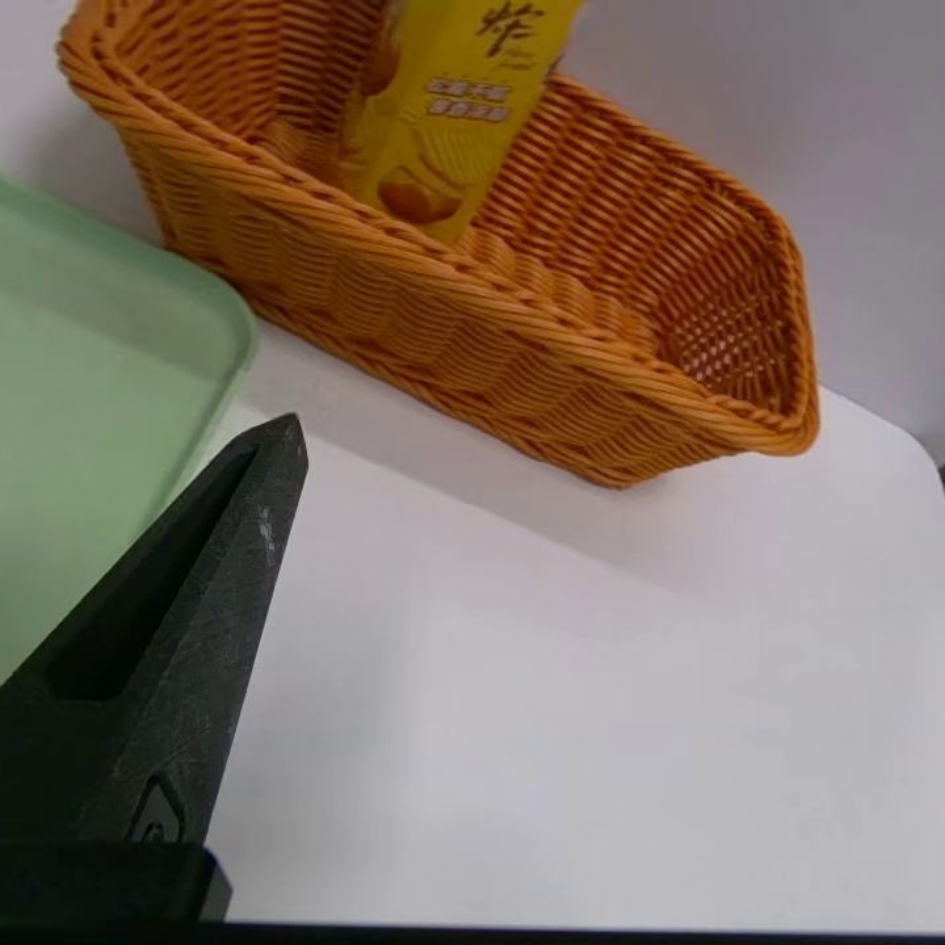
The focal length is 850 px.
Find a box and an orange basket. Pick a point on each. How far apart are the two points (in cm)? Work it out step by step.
Box: pixel (456, 105), depth ≈ 31.0 cm
Orange basket: pixel (495, 330), depth ≈ 30.0 cm
Offset in the image plane ≈ 8.6 cm
Depth offset = 31.0 − 30.0 = 1.0 cm
Total distance = √(offset in the image plane² + depth offset²) = √(8.6² + 1.0²) = 8.7 cm
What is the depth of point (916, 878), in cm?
33.4
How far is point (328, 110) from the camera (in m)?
0.411
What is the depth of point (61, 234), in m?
0.313
